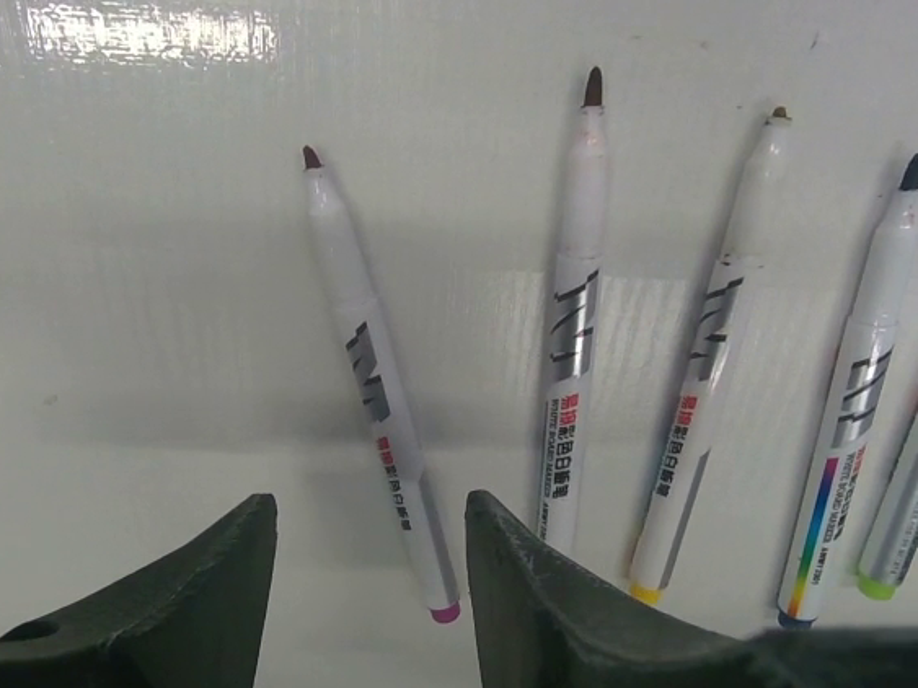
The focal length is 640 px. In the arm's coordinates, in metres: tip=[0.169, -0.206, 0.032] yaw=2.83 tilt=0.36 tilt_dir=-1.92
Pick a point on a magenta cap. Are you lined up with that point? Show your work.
Magenta cap: pixel (445, 615)
Where the gripper would land: (371, 457)
Offset right in the image ≈ 0.021 m
Offset up in the image ≈ -0.051 m
Image right, in the arm's axes = (cos(yaw), sin(yaw)) = (cos(2.83), sin(2.83)) = (-0.952, 0.307)
Image up, in the arm's axes = (-sin(yaw), cos(yaw)) = (-0.307, -0.952)
Move = offset right * image right + offset up * image up = 0.021 * (-0.952, 0.307) + (-0.051) * (-0.307, -0.952) = (-0.004, 0.055) m
Target = tip + move = (0.169, -0.206) + (-0.004, 0.055) = (0.165, -0.151) m
Length of the move = sqrt((-0.004)^2 + 0.055^2) = 0.055 m
Lined up (within 0.02 m)? 0.055 >= 0.02, so no
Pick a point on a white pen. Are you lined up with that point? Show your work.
White pen: pixel (728, 308)
Where the gripper would land: (371, 457)
Offset right in the image ≈ 0.079 m
Offset up in the image ≈ 0.044 m
Image right, in the arm's axes = (cos(yaw), sin(yaw)) = (cos(2.83), sin(2.83)) = (-0.952, 0.307)
Image up, in the arm's axes = (-sin(yaw), cos(yaw)) = (-0.307, -0.952)
Move = offset right * image right + offset up * image up = 0.079 * (-0.952, 0.307) + 0.044 * (-0.307, -0.952) = (-0.089, -0.018) m
Target = tip + move = (0.169, -0.206) + (-0.089, -0.018) = (0.080, -0.224) m
Length of the move = sqrt((-0.089)^2 + (-0.018)^2) = 0.091 m
Lined up (within 0.02 m)? 0.091 >= 0.02, so no
